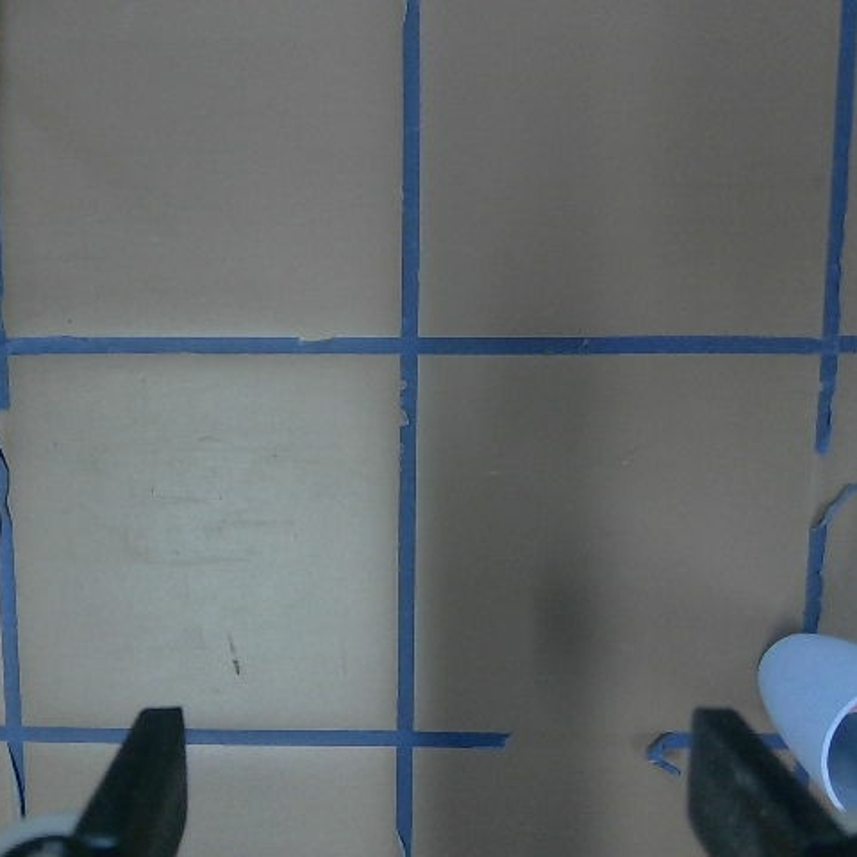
Question: For alignment with the cup seen at column 843, row 713, would you move the gripper left or right?
A: left
B: right
Answer: B

Question: If the gripper moves 0.3 m in the direction it points, is it still short of the cup seen at column 843, row 713, or not?
A: No
B: Yes
Answer: A

